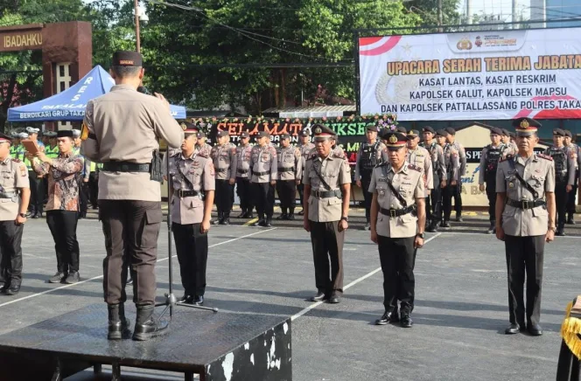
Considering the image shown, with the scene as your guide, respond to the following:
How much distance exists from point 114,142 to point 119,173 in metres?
0.22

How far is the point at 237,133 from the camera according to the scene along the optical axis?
19828 mm

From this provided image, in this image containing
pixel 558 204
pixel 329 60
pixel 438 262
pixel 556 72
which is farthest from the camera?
pixel 329 60

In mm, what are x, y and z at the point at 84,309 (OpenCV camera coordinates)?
(-1652, 958, 6617)

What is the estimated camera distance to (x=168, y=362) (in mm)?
4930

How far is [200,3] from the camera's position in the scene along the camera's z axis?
117 ft

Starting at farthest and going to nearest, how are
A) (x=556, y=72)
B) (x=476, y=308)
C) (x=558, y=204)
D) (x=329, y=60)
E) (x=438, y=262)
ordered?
(x=329, y=60) → (x=556, y=72) → (x=558, y=204) → (x=438, y=262) → (x=476, y=308)

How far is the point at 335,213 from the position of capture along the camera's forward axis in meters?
9.42

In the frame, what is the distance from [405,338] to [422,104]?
12.3m

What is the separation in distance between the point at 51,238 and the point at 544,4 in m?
62.1

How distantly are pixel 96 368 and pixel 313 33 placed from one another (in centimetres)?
2827

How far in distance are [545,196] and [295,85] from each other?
29780 millimetres

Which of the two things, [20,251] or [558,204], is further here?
[558,204]

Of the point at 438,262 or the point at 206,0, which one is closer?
the point at 438,262

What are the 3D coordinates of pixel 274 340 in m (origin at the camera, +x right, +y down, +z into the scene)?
(-0.11, 1.06, 5.81)

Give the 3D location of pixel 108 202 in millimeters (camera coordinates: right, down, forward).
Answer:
(-1231, 80, 5570)

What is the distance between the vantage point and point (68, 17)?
39156 mm

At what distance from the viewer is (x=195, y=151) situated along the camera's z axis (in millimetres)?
9461

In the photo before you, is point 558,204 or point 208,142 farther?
point 208,142

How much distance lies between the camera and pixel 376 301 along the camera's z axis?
9391 mm

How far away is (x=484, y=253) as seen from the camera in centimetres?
1277

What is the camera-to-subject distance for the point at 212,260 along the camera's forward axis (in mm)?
12516

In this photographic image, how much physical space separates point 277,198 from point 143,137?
585 inches
